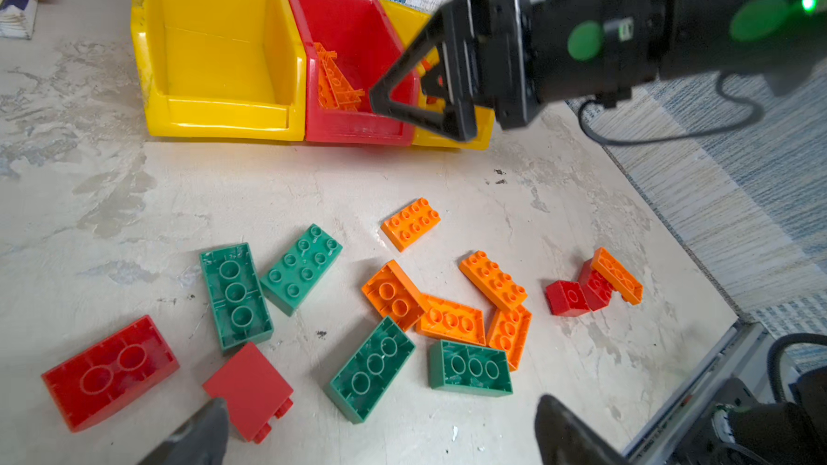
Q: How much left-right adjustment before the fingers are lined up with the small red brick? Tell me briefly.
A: 73 millimeters to the left, more or less.
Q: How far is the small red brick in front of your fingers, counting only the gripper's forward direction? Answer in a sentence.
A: It's 60 millimeters.
